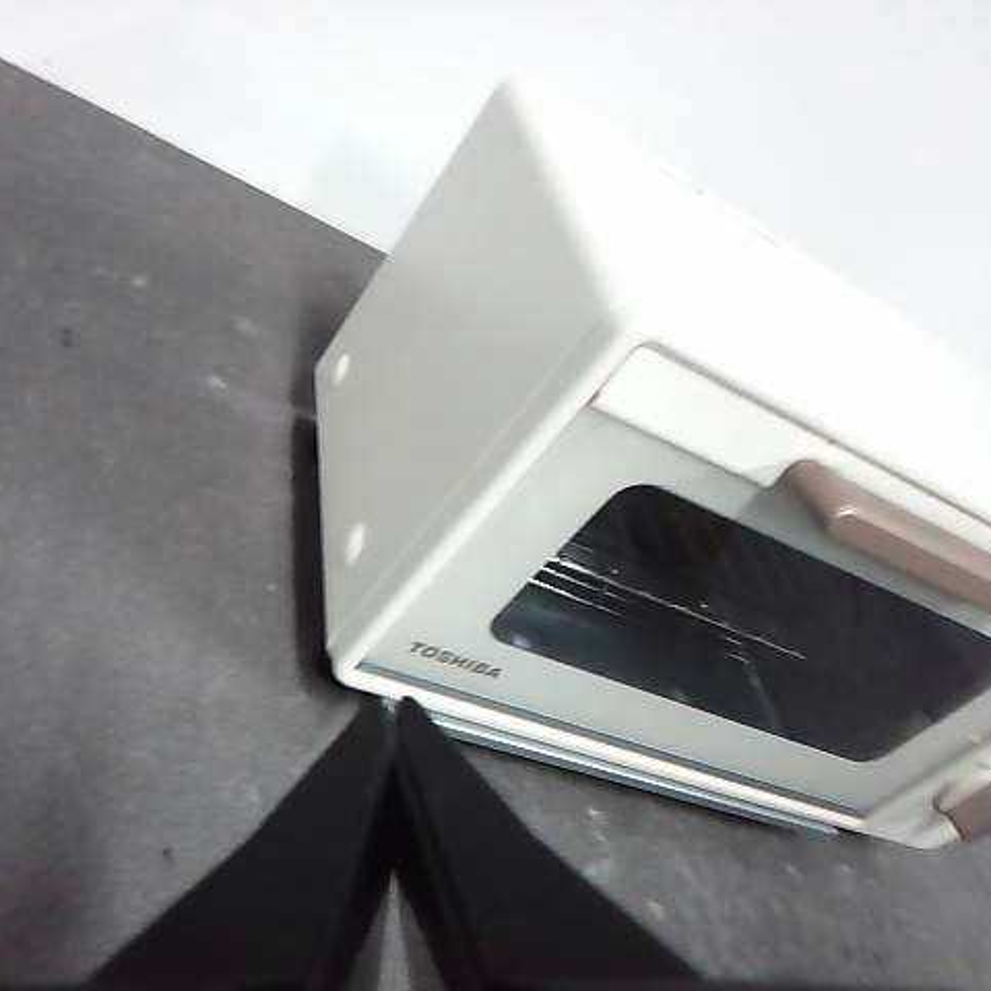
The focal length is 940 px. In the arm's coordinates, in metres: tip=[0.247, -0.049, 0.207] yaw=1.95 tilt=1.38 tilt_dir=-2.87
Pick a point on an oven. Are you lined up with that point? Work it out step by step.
Oven: pixel (544, 413)
Going straight down, the gripper lands: below the picture
Gap right in the picture ≈ 0.059 m
Gap up in the picture ≈ 0.164 m
Picture right, in the arm's axes = (cos(yaw), sin(yaw)) = (cos(1.95), sin(1.95)) = (-0.370, 0.929)
Picture up, in the arm's axes = (-sin(yaw), cos(yaw)) = (-0.929, -0.370)
Move = gap right * picture right + gap up * picture up = 0.059 * (-0.370, 0.929) + 0.164 * (-0.929, -0.370) = (-0.174, -0.006) m
Target = tip + move = (0.247, -0.049) + (-0.174, -0.006) = (0.073, -0.055) m
Length of the move = sqrt((-0.174)^2 + (-0.006)^2) = 0.174 m
Lined up (within 0.02 m)? 0.174 >= 0.02, so no
